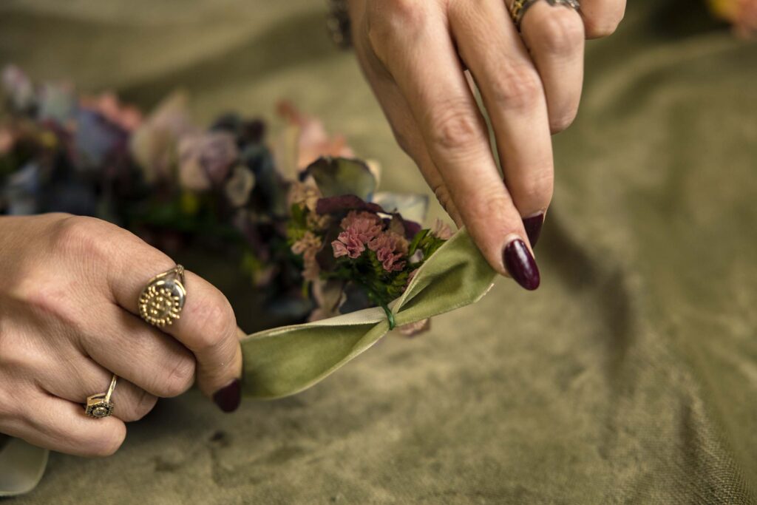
Query: Find the distance between the folded ribbon seen at column 361, row 328 and the ornate gold ring seen at column 163, row 297. Don't use digits.
Result: seven centimetres
Query: Guess how far the folded ribbon seen at column 361, row 328 is from the lens. Don't use digits.
Result: thirty-five centimetres
